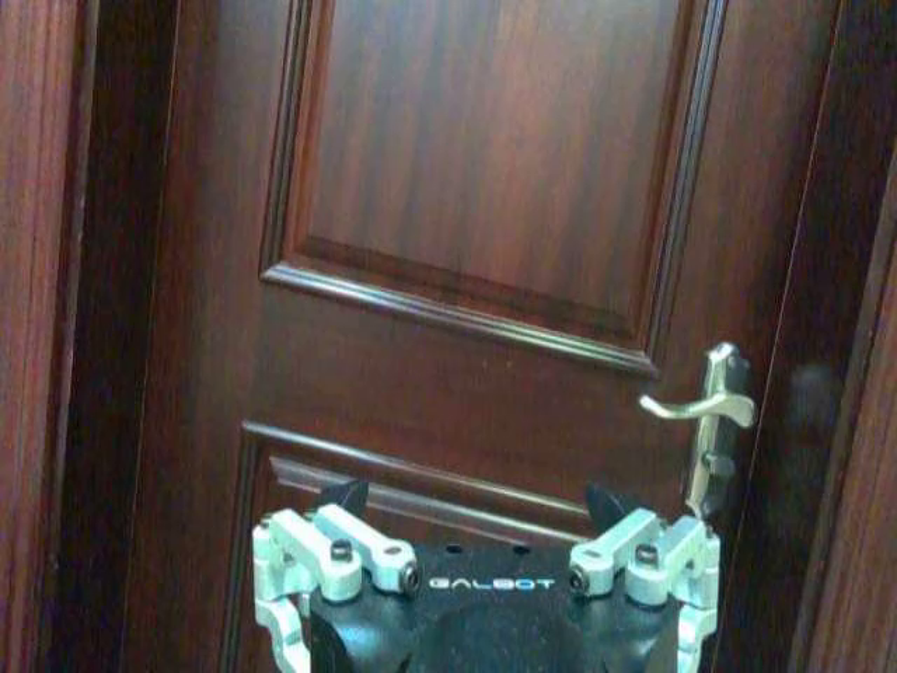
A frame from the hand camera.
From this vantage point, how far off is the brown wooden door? 50 cm.
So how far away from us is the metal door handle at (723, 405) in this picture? 45 cm.
